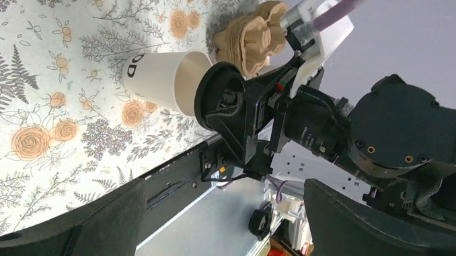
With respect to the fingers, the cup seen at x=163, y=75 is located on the left.
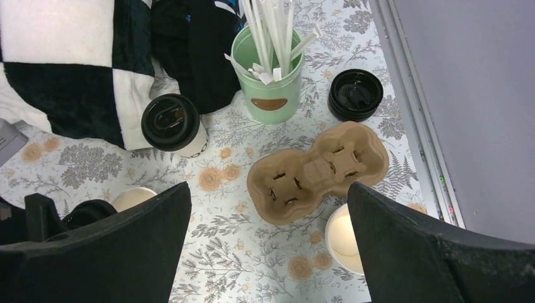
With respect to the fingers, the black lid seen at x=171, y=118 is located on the left.
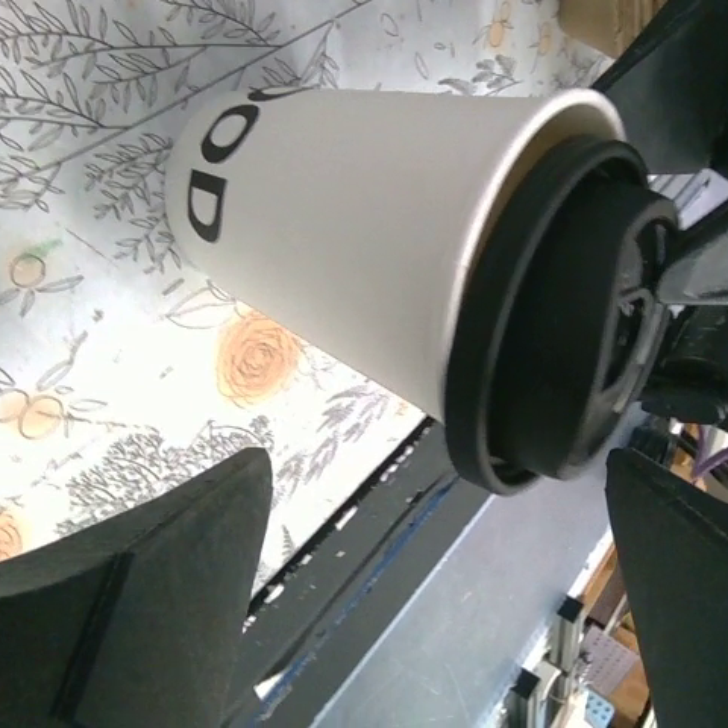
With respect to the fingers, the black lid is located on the right.
